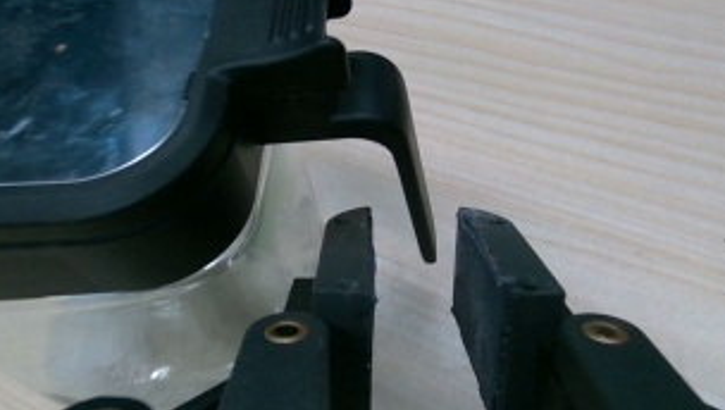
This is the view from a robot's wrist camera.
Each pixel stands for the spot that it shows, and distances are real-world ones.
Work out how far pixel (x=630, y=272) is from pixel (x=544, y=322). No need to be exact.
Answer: 4 inches
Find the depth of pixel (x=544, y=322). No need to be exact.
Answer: 3 inches
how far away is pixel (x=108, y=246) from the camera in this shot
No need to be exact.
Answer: 3 inches
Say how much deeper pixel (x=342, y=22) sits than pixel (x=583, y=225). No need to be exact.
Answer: 3 inches
